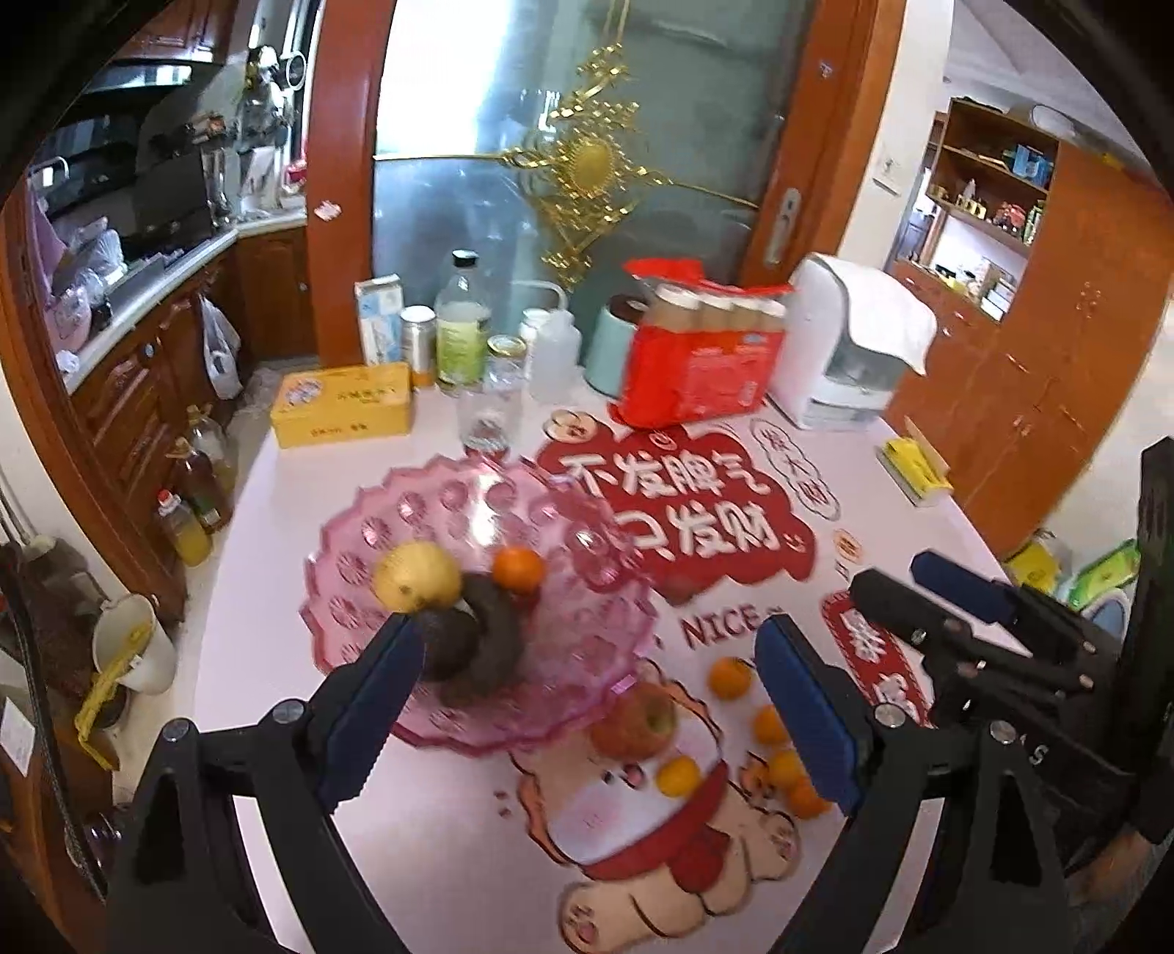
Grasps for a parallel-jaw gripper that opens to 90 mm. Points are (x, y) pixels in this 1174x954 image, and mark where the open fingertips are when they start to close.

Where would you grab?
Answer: [[648, 810], [697, 751]]

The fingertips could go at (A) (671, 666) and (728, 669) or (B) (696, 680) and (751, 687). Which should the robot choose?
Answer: B

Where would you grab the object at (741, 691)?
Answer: [[715, 645], [731, 724]]

